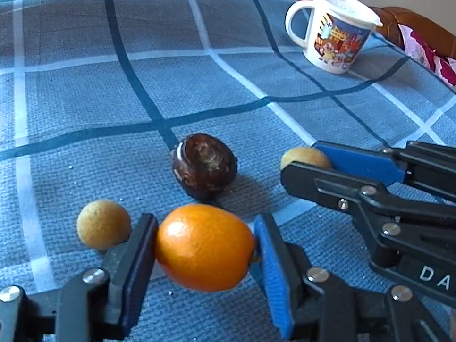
The lidded cartoon mug vs the dark brown wrinkled fruit located at (x=205, y=165): smaller in real life is the dark brown wrinkled fruit.
Since the lidded cartoon mug won't move, the dark brown wrinkled fruit located at (x=205, y=165) must go to the right in the image to meet it.
the lidded cartoon mug is the destination; in depth from the camera, the dark brown wrinkled fruit located at (x=205, y=165) goes farther
Vertical direction in the photo, the dark brown wrinkled fruit located at (x=205, y=165) to the lidded cartoon mug: up.
